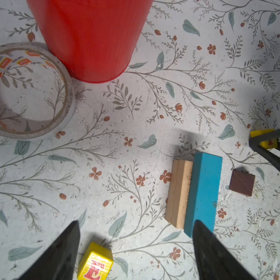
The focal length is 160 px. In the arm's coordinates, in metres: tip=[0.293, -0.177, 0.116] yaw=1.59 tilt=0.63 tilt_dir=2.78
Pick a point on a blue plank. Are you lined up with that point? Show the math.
Blue plank: at (203, 192)
Spot straight below the gripper: (111, 194)
Gap right in the image ≈ 0.098 m
Gap up in the image ≈ 0.005 m
Image right, in the arm's axes = (cos(yaw), sin(yaw)) = (cos(1.59), sin(1.59)) = (-0.019, 1.000)
Image up, in the arm's axes = (-sin(yaw), cos(yaw)) = (-1.000, -0.019)
Move = gap right × image right + gap up × image up = 0.098 × (-0.019, 1.000) + 0.005 × (-1.000, -0.019) = (-0.007, 0.098) m
Goal = tip + move = (0.293, -0.177) + (-0.007, 0.098) = (0.286, -0.079) m
Distance to move = √((-0.007)² + 0.098²) = 0.098 m
Lined up (within 0.02 m)? 0.098 ≥ 0.02, so no
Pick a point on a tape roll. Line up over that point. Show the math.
Tape roll: at (20, 91)
Spot straight below the gripper: (111, 194)
Gap right in the image ≈ -0.103 m
Gap up in the image ≈ 0.110 m
Image right, in the arm's axes = (cos(yaw), sin(yaw)) = (cos(1.59), sin(1.59)) = (-0.019, 1.000)
Image up, in the arm's axes = (-sin(yaw), cos(yaw)) = (-1.000, -0.019)
Move = gap right × image right + gap up × image up = -0.103 × (-0.019, 1.000) + 0.110 × (-1.000, -0.019) = (-0.108, -0.105) m
Goal = tip + move = (0.293, -0.177) + (-0.108, -0.105) = (0.185, -0.282) m
Distance to move = √((-0.108)² + (-0.105)²) = 0.151 m
Lined up before moving (within 0.02 m)? 0.151 ≥ 0.02, so no
